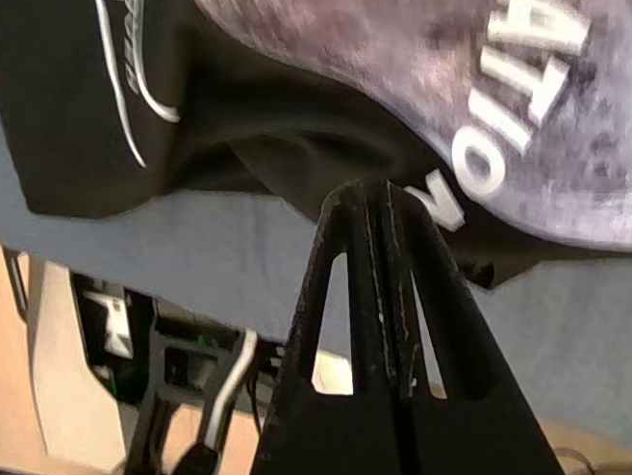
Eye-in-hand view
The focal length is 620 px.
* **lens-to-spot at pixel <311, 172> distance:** 173 mm
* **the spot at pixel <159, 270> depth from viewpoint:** 314 mm
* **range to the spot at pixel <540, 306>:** 249 mm
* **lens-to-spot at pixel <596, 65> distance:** 109 mm
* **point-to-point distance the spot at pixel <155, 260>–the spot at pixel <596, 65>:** 244 mm
